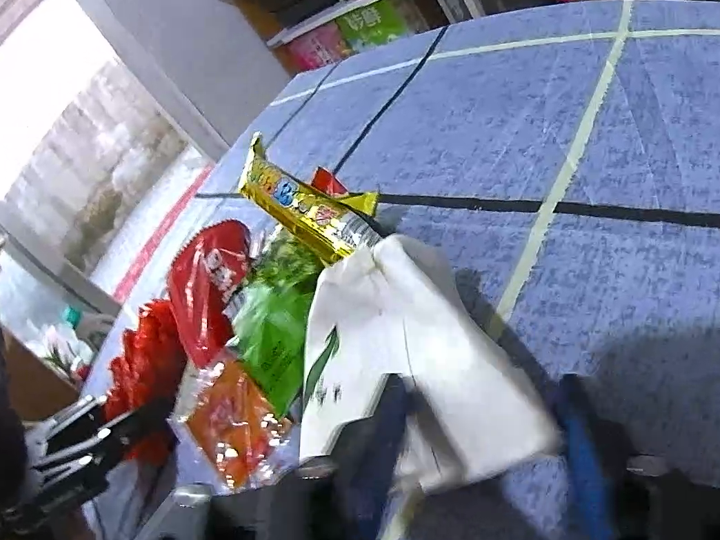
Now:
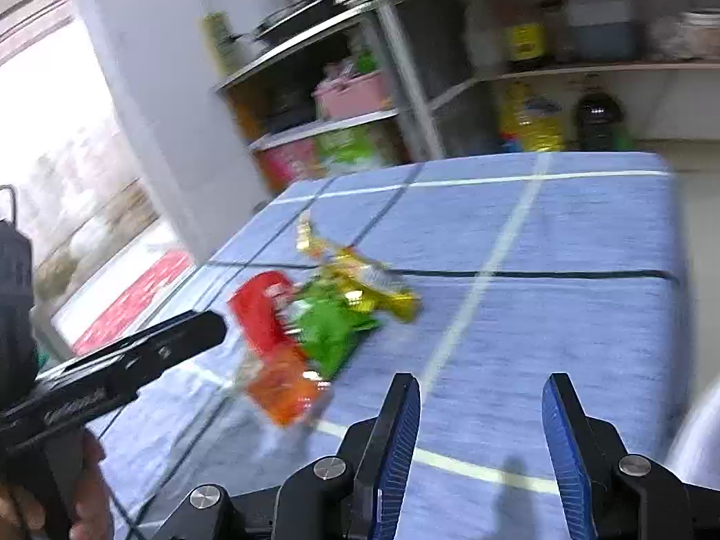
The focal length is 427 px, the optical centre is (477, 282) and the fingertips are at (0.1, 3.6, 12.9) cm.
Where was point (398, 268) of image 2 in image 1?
[400, 193]
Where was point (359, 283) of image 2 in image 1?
[331, 243]
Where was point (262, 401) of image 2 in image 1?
[209, 444]
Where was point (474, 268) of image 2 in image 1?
[527, 194]
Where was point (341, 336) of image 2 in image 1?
[295, 350]
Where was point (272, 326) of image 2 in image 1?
[211, 321]
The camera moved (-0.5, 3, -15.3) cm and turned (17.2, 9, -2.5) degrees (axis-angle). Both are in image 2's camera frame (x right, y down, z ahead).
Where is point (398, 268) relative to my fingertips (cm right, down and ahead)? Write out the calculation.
Same point in image 1: (400, 193)
Lens distortion: small
Corrected for the turn = (400, 193) rotated by (-17.2, -9, 2.5) degrees = (331, 317)
Parallax in x = 331 - 398 = -67 px
Pixels from centre = 331 - 477 = -146 px
Depth = (focal length · move right - pixels from centre · move ahead) / parallax = (427 · (-0.5) - (-146) · (-15.3)) / (-67) = (-213.5 - 2233.8) / (-67) = -2447.3 / (-67) = 36.5 cm
Right of the camera = (x - centre x) · depth / focal length = (398 - 477) · 36.5 / 427 = -6.8 cm
Down from the camera = (y - centre y) · depth / focal length = (268 - 282) · 36.5 / 427 = -1.2 cm
Offset = (right, down, depth) - fingertips = (-6.8, -1.2, 36.5) - (0.1, 3.6, 12.9) = (-6.9, -4.8, 23.6) cm
Between the fingers? no
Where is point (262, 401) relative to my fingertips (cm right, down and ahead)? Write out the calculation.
Same point in image 1: (209, 444)
Lens distortion: too large to triangulate
Estimated depth ≈ 26.1 cm
Right of the camera ≈ -14.9 cm
Down from the camera ≈ 8.3 cm
Offset = (right, down, depth) - fingertips = (-14.9, 8.3, 26.1) - (0.1, 3.6, 12.9) = (-15.0, 4.7, 13.2) cm
Between the fingers? no
